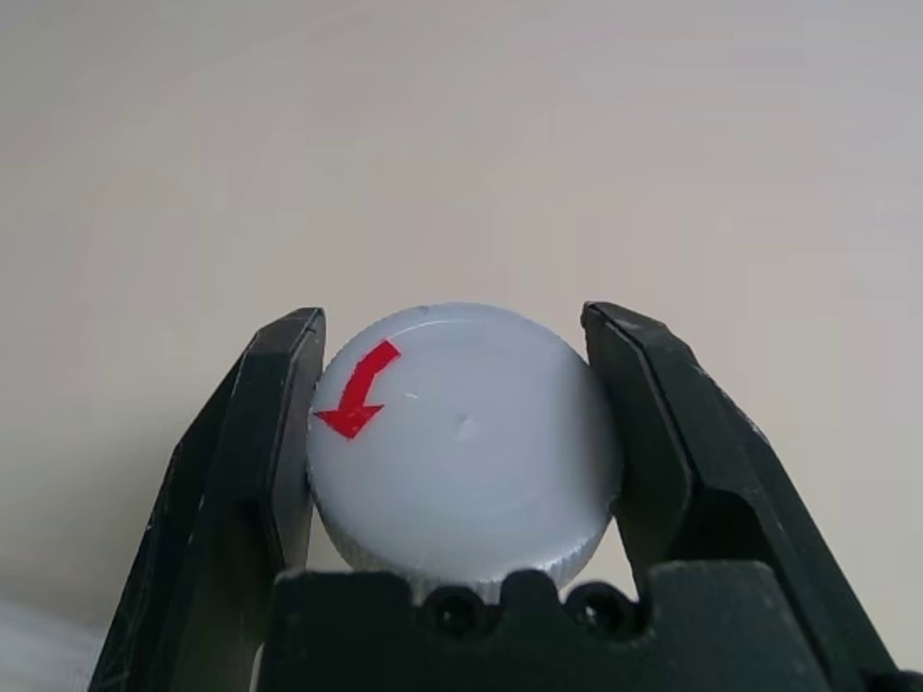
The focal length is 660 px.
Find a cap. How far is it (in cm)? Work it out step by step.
Location: (480, 475)
Edge pixels: (308, 452), (617, 452)
Apparent span = 617 - 308 = 309 px
Actual span: about 4.8 cm
Distance from the camera = focal length * actual span / apparent span = 660 * 4.8 / 309 = 10.3 cm
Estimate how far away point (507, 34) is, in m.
0.486
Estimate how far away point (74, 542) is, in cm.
22.0
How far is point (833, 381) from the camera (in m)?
0.262
